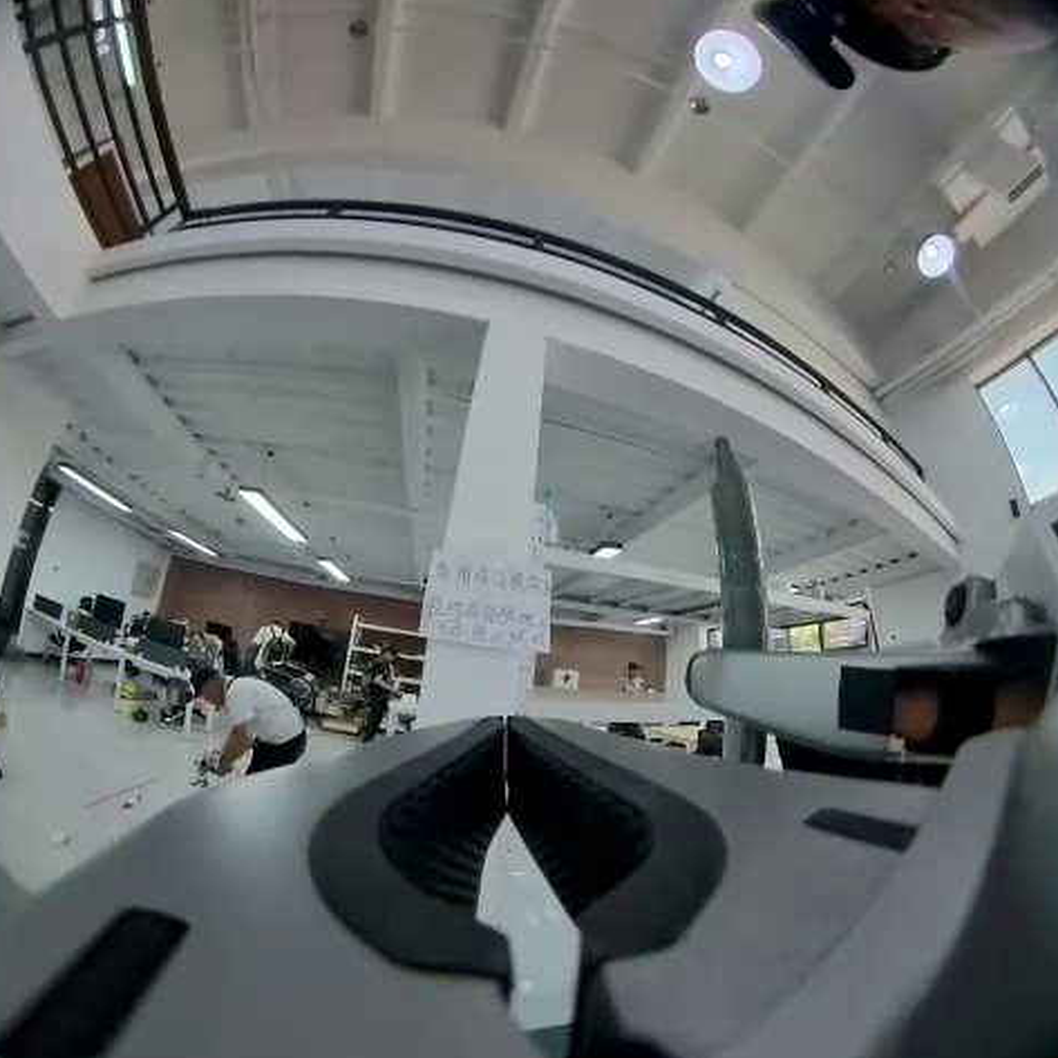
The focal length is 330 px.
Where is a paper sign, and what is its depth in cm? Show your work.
Location: (495, 605)
Edge pixels: (425, 593), (548, 613)
Span in the image = sqrt((548 - 425)^2 + (613 - 593)^2) = 125 px
Real span ≈ 28.6 cm
Distance from the camera = focal length * real span / span in the image = 330 * 28.6 / 125 = 75.5 cm
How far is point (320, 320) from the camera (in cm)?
103.0
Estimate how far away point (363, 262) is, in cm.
101.6
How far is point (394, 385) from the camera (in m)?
1.69
